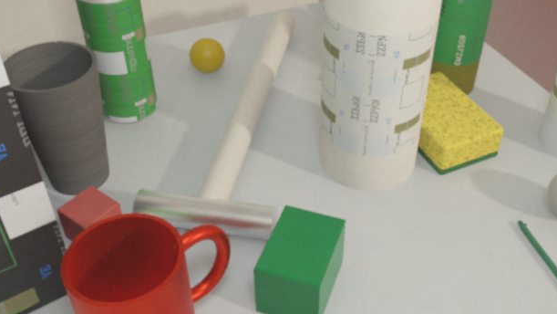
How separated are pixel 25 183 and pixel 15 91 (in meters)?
0.101

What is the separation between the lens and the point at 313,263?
0.430 meters

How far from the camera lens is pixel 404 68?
1.535 feet

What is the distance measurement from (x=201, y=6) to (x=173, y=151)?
1.796ft

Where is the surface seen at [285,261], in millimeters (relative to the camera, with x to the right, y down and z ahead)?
(5, 70, 431)

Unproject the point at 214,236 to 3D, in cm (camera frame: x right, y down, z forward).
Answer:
(-4.1, 5.1, 41.9)

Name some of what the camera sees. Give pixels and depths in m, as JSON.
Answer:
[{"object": "sponge", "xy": [455, 129], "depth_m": 0.559}, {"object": "cup", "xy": [62, 112], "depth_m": 0.487}, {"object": "ball", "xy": [207, 55], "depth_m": 0.660}, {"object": "can", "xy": [118, 45], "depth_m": 0.562}]

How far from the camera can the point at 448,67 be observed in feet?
2.051

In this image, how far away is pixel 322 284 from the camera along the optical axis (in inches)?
16.64

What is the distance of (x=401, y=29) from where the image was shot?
0.444 metres

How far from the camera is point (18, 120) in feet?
1.231

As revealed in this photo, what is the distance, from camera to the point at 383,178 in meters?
0.541

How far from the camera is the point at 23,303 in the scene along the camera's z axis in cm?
45.6
